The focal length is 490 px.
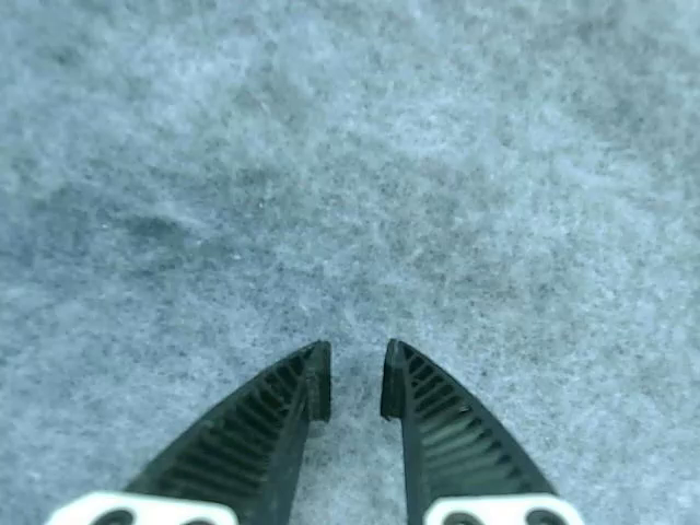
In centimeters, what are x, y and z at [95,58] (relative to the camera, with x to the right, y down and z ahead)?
(-6.1, -4.7, 11.3)

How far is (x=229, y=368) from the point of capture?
120 millimetres

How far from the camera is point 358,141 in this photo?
12.3 centimetres

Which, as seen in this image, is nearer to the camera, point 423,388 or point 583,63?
point 423,388

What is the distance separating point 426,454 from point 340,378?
0.04 m

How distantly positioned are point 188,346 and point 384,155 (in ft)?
0.22

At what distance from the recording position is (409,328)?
0.13 m

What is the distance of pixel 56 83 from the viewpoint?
0.11 meters

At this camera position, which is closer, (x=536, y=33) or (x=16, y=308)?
(x=16, y=308)

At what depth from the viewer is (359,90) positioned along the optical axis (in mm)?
124

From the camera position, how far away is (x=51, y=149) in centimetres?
11.0

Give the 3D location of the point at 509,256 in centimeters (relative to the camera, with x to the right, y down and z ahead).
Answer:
(3.8, -0.2, 13.0)

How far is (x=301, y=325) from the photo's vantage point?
0.402ft

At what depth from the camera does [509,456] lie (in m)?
0.09

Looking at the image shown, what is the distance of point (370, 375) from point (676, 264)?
0.09 metres

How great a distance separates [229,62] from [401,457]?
107mm

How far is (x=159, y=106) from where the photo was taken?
0.375 feet

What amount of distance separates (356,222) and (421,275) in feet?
0.07

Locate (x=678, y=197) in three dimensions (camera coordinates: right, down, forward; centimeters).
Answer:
(8.9, -1.9, 14.0)

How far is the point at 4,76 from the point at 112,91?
0.077ft
